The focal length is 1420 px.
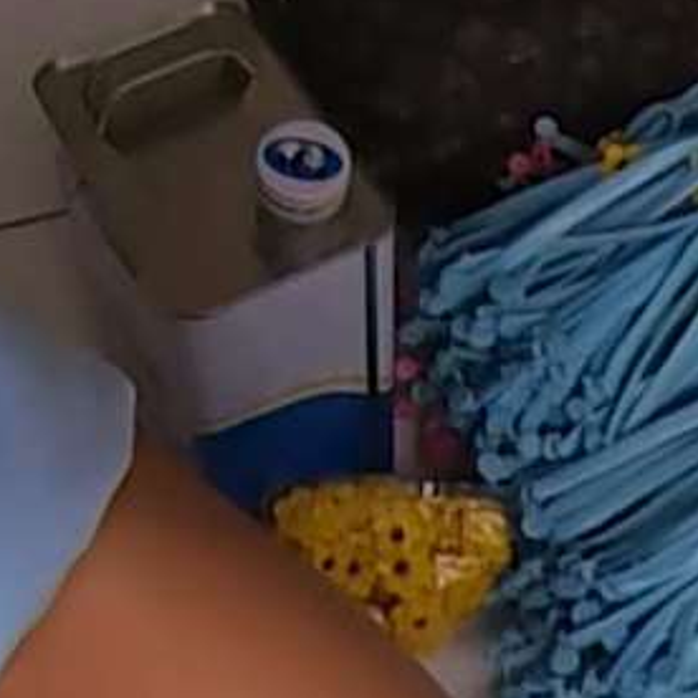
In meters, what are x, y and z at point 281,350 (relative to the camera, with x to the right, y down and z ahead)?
(-0.029, 0.000, 0.613)

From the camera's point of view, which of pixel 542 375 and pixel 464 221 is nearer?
pixel 542 375

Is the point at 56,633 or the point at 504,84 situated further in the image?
the point at 504,84

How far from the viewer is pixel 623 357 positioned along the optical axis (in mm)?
674

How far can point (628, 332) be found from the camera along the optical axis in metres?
0.674

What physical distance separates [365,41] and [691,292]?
0.242m

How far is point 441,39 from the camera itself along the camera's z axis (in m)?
0.770

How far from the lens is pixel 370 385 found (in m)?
0.650

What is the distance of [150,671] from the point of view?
0.790 ft

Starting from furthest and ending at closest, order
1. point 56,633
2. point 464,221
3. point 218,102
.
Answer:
point 464,221 → point 218,102 → point 56,633

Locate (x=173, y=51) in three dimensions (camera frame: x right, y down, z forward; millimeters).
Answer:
(-78, -131, 621)

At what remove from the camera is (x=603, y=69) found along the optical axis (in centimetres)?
78.6

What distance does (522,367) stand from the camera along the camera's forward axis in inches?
26.87

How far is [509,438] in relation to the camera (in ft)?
2.275

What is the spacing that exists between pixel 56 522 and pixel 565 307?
47.1 centimetres

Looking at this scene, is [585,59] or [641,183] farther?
[585,59]

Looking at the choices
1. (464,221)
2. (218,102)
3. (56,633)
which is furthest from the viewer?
(464,221)

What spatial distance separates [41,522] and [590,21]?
0.612m

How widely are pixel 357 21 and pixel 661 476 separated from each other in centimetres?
31.2

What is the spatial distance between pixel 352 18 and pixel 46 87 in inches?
9.20

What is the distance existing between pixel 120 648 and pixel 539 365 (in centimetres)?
44.6

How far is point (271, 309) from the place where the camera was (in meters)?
0.585

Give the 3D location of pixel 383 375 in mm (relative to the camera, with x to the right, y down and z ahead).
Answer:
(16, 12, 650)
